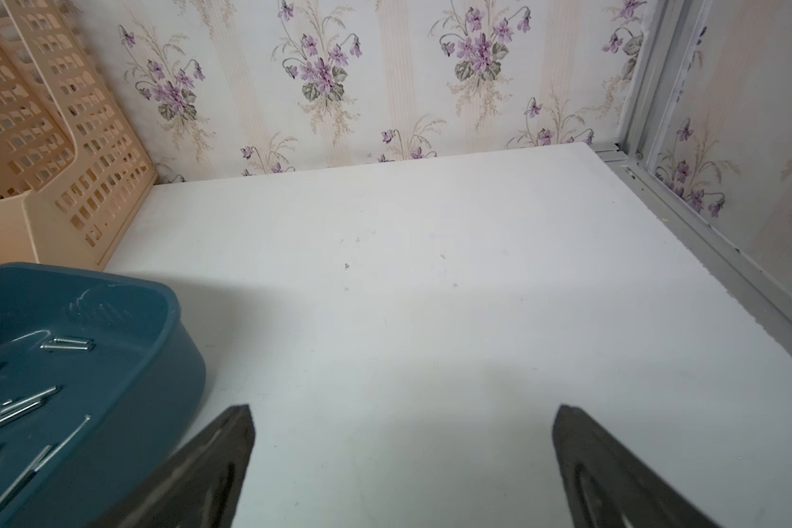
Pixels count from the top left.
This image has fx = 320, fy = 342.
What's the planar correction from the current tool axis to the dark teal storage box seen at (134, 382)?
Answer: Left by 13.2 cm / down by 4.2 cm.
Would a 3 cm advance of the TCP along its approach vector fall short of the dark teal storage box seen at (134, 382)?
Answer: Yes.
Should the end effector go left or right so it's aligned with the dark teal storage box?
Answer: Left.
